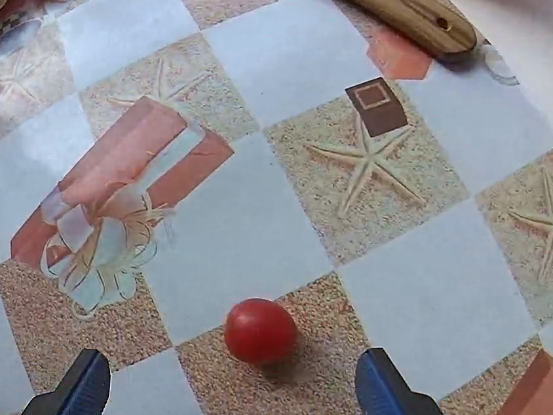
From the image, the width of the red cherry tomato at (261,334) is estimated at 2.4 cm.
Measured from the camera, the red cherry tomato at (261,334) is 12.7 cm away.
